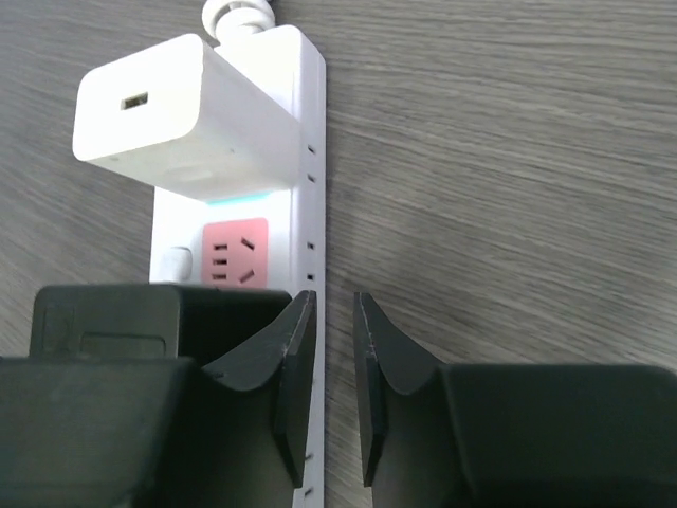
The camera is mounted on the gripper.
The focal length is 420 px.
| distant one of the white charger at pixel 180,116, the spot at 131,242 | the spot at 131,242 |
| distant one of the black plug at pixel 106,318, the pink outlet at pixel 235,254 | the pink outlet |
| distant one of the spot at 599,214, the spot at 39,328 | the spot at 599,214 |
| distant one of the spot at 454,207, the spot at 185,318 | the spot at 454,207 |
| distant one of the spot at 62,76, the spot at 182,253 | the spot at 62,76 |
